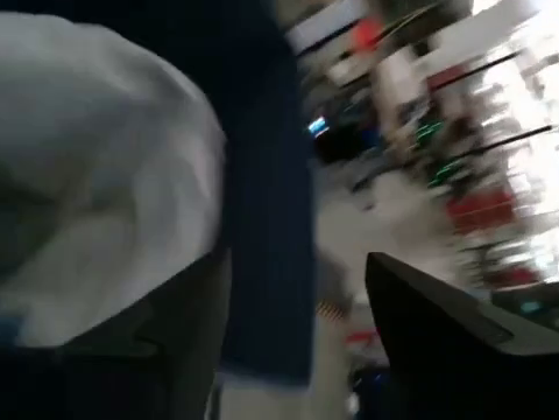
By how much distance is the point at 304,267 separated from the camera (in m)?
0.314

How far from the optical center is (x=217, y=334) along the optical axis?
95 mm

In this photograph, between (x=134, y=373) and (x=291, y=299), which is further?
(x=291, y=299)

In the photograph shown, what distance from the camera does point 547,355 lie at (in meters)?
0.053

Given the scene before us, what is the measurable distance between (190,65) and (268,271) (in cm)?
27.6

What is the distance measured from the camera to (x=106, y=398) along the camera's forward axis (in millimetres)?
43

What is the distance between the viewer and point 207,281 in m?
0.085

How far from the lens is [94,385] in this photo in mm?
40

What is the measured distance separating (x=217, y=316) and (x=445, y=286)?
5.4cm

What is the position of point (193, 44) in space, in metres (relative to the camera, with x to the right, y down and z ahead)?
(-0.099, -0.190, 0.431)

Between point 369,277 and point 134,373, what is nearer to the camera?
point 134,373

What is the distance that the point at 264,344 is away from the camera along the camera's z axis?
0.269 meters

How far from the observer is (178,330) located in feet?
0.218

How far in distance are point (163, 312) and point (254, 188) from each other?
31.2 centimetres

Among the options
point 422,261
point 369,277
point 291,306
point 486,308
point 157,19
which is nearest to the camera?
point 486,308

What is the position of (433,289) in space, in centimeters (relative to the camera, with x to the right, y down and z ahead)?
(3.2, 1.7, 8.0)

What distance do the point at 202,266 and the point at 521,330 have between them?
0.214 ft
